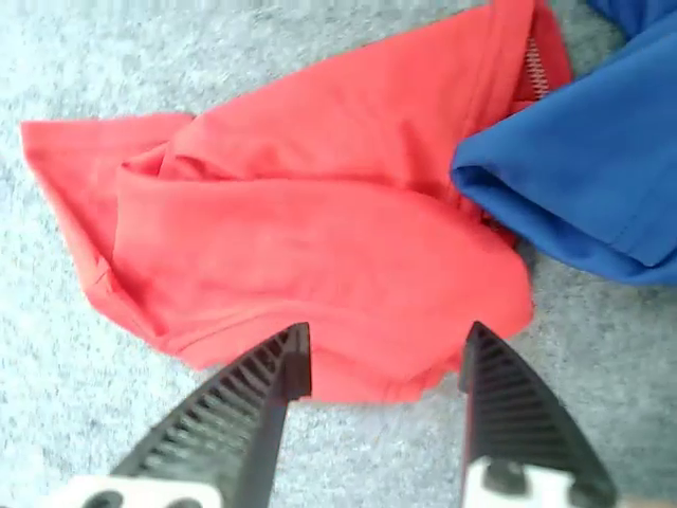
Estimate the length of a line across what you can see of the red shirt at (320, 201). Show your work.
Actual size ≈ 17.1 cm
Edges: (288, 75), (372, 401)
Apparent size = √((372 - 288)² + (401 - 75)²) = 337 px
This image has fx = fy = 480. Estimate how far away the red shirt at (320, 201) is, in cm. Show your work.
Distance from the camera = focal length × actual size / apparent size = 480 × 17.1 / 337 = 24.4 cm
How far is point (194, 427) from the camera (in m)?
0.09
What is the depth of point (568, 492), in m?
0.07
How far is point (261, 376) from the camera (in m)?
0.11
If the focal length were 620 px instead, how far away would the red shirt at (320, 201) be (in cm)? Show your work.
Distance from the camera = focal length × actual size / apparent size = 620 × 17.1 / 337 = 31.5 cm
